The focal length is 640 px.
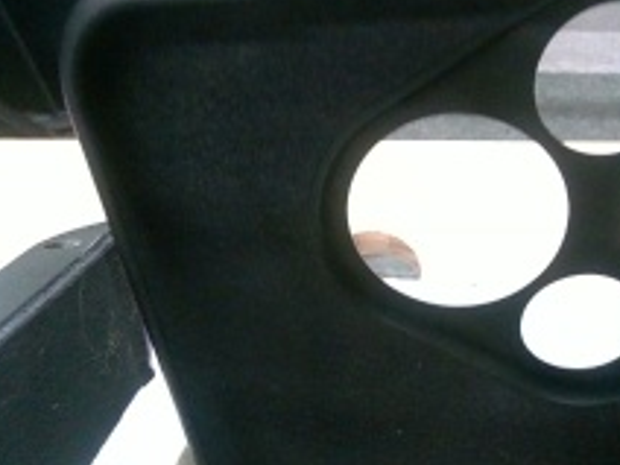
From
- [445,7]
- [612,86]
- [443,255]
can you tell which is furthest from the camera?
[612,86]

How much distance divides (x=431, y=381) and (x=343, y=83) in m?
0.04

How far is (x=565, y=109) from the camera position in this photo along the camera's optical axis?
126.7 centimetres

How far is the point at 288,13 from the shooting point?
67mm

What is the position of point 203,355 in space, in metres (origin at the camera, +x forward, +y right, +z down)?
(0.083, -0.013, 0.016)

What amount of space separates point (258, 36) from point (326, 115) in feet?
0.04

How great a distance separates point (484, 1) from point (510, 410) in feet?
0.19

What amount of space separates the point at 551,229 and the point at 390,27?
21.4cm

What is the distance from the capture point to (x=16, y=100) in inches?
55.94

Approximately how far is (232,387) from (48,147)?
0.33 metres

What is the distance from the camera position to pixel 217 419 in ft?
0.30

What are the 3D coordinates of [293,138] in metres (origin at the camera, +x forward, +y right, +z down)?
(0.075, -0.002, -0.011)

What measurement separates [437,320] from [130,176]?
44 mm

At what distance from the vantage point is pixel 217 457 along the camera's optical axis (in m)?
0.10

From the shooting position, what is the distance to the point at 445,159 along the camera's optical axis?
301 millimetres

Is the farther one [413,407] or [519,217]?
[519,217]

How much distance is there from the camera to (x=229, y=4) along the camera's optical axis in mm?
67

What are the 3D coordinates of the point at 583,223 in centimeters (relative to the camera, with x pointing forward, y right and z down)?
(7.6, 3.4, -0.1)

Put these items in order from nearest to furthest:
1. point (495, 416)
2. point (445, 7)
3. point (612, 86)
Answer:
point (445, 7)
point (495, 416)
point (612, 86)

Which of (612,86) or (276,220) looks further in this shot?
(612,86)

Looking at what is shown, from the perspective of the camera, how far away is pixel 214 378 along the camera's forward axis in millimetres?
86

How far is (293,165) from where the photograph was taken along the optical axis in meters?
0.08
